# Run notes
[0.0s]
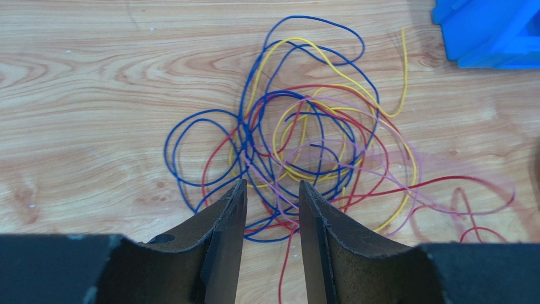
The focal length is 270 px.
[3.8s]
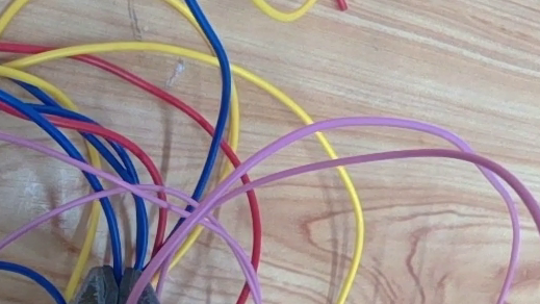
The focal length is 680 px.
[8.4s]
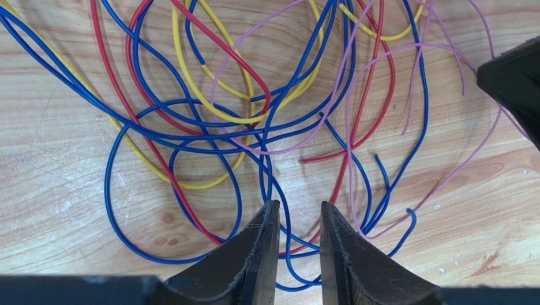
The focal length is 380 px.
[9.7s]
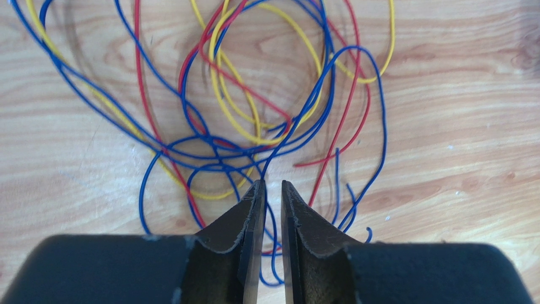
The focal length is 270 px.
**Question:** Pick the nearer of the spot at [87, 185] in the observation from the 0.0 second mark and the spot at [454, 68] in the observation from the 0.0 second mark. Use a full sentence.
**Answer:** The nearer to the camera, of the spot at [87, 185] in the observation from the 0.0 second mark and the spot at [454, 68] in the observation from the 0.0 second mark, is the spot at [87, 185] in the observation from the 0.0 second mark.

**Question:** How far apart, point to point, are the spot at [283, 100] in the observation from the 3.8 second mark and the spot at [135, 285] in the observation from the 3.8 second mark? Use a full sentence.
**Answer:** The distance from the spot at [283, 100] in the observation from the 3.8 second mark to the spot at [135, 285] in the observation from the 3.8 second mark is 73 millimeters.

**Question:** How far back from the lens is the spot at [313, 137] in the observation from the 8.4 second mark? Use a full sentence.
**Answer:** Looking through the camera, the spot at [313, 137] in the observation from the 8.4 second mark is about 182 millimeters away.

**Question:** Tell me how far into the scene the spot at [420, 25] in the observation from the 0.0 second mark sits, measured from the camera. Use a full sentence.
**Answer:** The spot at [420, 25] in the observation from the 0.0 second mark has a depth from the camera of 287 millimeters.

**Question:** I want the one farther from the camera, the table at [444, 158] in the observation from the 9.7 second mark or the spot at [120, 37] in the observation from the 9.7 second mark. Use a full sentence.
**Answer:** Between the spot at [120, 37] in the observation from the 9.7 second mark and the table at [444, 158] in the observation from the 9.7 second mark, the one that lies farther from the camera is the table at [444, 158] in the observation from the 9.7 second mark.

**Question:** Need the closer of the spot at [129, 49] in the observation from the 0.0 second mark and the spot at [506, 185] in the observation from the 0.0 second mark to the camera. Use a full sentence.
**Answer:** In the depth comparison of the spot at [129, 49] in the observation from the 0.0 second mark and the spot at [506, 185] in the observation from the 0.0 second mark, the closer one is the spot at [129, 49] in the observation from the 0.0 second mark.

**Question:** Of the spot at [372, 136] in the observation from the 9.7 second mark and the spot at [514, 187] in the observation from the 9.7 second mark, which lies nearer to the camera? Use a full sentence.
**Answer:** Checking the spot at [372, 136] in the observation from the 9.7 second mark against the spot at [514, 187] in the observation from the 9.7 second mark, the one with less depth is the spot at [372, 136] in the observation from the 9.7 second mark.

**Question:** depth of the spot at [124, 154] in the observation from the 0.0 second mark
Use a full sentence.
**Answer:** From the lens, the spot at [124, 154] in the observation from the 0.0 second mark is about 212 millimeters away.

